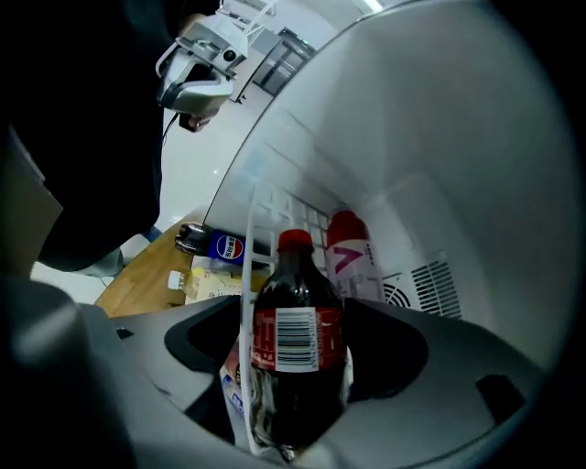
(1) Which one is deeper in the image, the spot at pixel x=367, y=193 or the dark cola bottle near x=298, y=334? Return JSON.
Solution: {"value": "spot at pixel x=367, y=193"}
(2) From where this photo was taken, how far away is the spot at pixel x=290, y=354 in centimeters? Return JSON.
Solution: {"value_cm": 5.8}
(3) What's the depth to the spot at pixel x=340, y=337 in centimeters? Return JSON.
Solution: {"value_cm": 6.5}
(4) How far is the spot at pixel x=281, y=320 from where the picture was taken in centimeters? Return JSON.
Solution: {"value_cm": 6.6}
